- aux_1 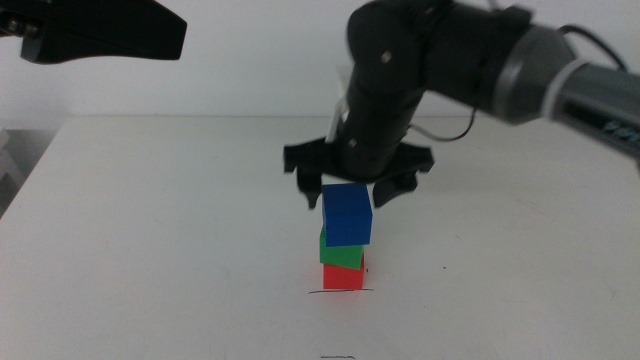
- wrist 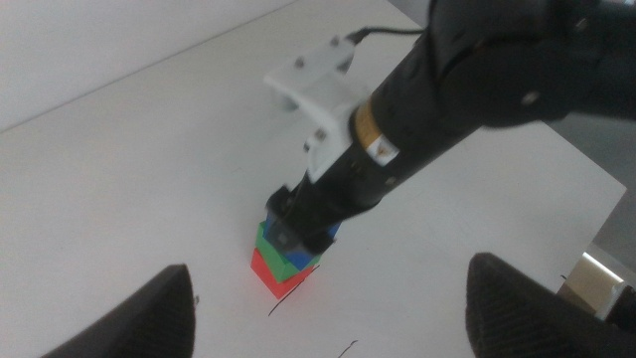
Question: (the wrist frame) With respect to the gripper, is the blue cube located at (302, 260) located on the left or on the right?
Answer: Left.

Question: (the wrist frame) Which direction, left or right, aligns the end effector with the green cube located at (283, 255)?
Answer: Left.

